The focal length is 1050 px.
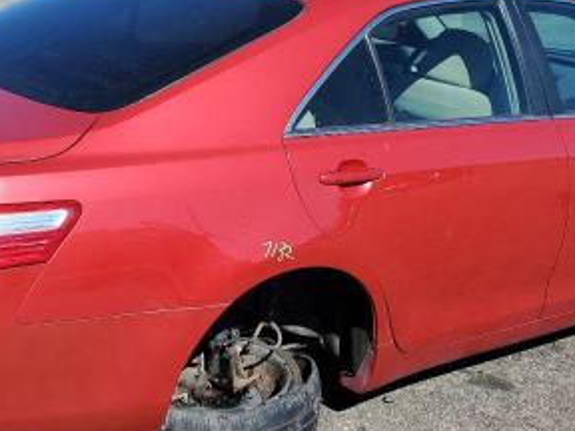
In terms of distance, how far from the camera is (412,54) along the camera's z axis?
11.2ft

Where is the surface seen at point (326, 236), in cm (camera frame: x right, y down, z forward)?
(11, 6, 290)

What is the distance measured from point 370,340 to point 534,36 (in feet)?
4.19

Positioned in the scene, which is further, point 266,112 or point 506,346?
point 506,346

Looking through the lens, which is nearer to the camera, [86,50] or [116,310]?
[116,310]

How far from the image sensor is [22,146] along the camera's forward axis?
8.36ft

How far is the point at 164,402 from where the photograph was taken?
2746 millimetres

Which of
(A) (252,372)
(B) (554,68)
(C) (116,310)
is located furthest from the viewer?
(B) (554,68)

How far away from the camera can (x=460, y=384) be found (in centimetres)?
387

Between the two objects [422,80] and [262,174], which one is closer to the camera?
[262,174]

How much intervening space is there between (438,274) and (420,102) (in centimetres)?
54

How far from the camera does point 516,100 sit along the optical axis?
3546 mm

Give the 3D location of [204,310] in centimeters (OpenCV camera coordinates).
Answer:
(-21, 24, 270)

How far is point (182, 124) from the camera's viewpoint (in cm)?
273

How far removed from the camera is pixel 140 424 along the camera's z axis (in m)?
2.74

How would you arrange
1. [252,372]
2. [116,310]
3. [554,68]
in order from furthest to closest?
[554,68], [252,372], [116,310]

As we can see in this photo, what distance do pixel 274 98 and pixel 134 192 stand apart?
0.55 m

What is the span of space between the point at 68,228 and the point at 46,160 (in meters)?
0.18

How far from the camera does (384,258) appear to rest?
3.08m

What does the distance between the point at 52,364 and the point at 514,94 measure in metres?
1.85

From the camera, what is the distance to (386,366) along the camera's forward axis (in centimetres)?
329

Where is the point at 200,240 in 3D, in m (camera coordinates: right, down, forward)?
(-0.22, 0.06, 2.66)

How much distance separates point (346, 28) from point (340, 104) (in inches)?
9.9
